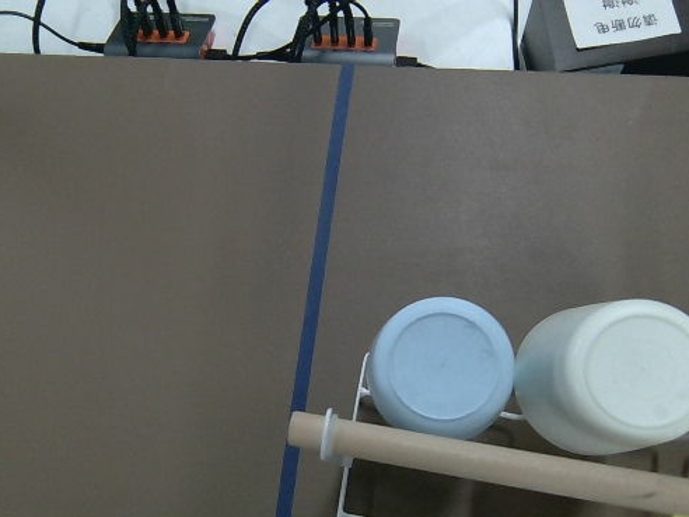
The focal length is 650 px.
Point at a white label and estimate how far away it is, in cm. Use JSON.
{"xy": [600, 21], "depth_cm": 50.4}
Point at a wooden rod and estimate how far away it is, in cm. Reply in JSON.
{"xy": [572, 477], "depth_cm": 23.3}
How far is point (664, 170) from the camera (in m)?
0.435
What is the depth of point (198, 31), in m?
0.597
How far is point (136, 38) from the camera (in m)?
0.596
